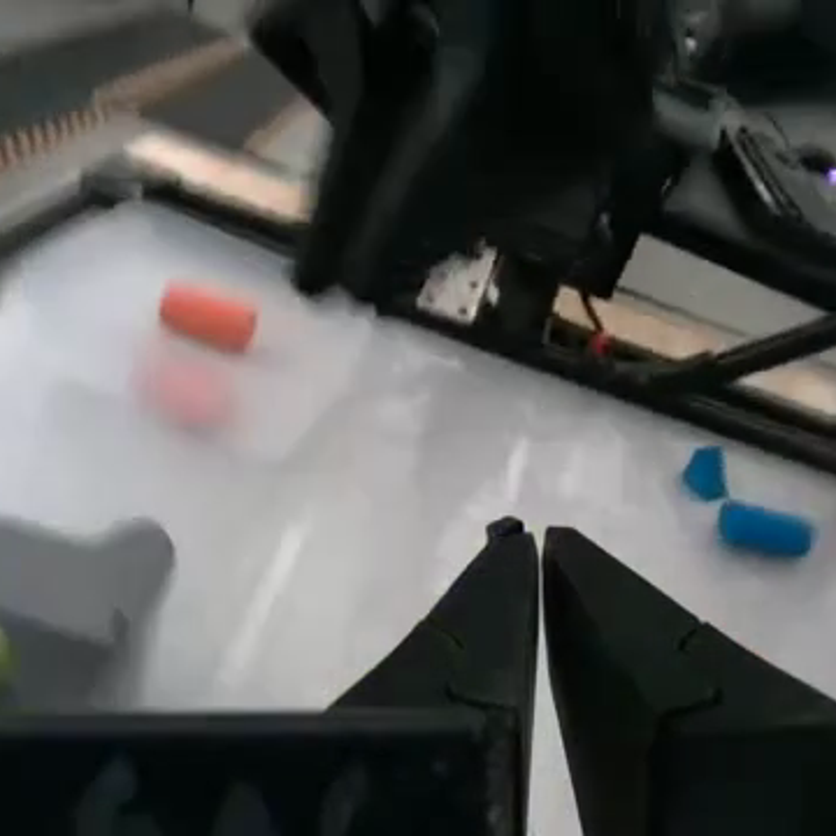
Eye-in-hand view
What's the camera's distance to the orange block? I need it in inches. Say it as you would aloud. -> twenty inches
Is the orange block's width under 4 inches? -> yes
